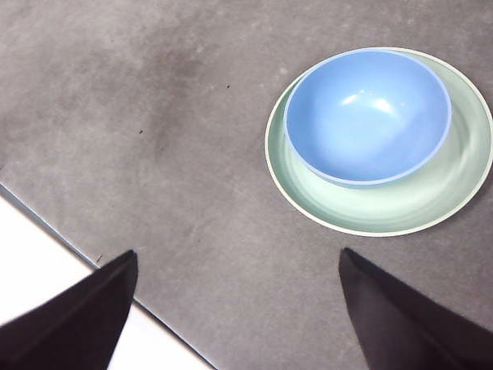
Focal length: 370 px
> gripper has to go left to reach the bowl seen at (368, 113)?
no
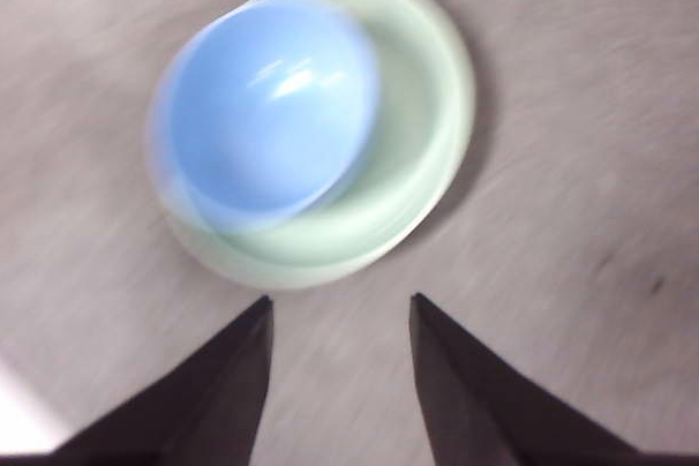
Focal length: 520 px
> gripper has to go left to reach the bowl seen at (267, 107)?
yes
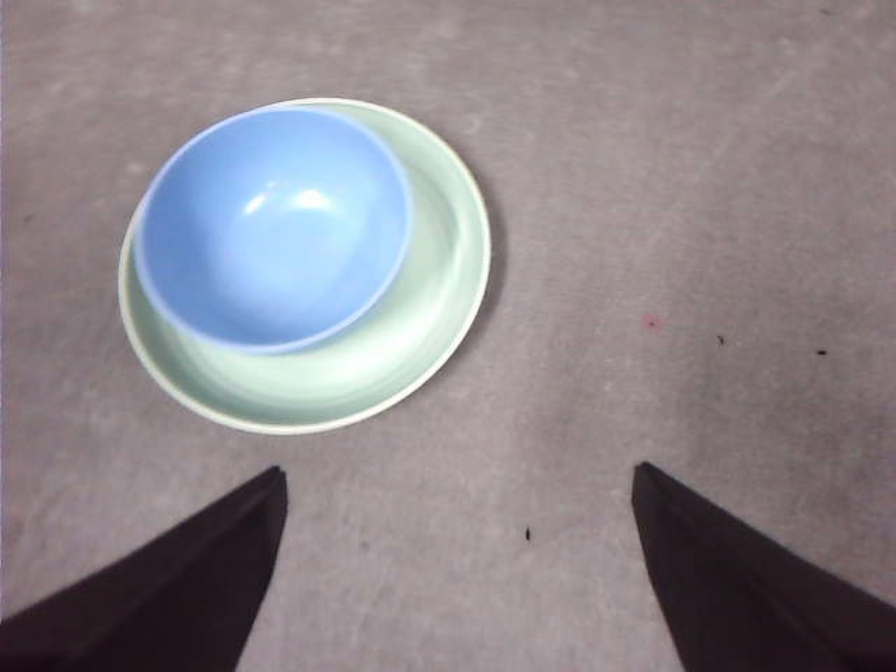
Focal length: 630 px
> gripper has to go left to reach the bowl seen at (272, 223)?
yes
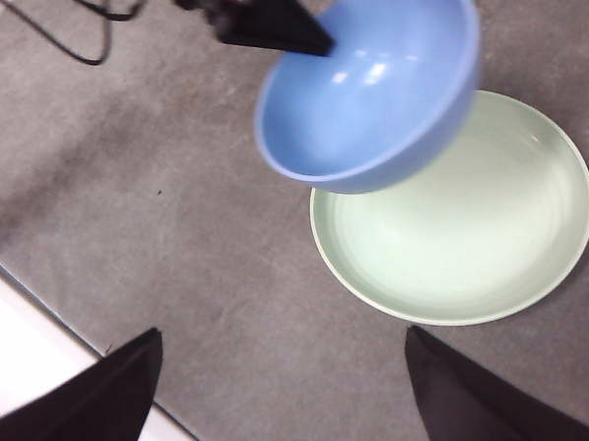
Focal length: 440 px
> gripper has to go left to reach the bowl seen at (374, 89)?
no
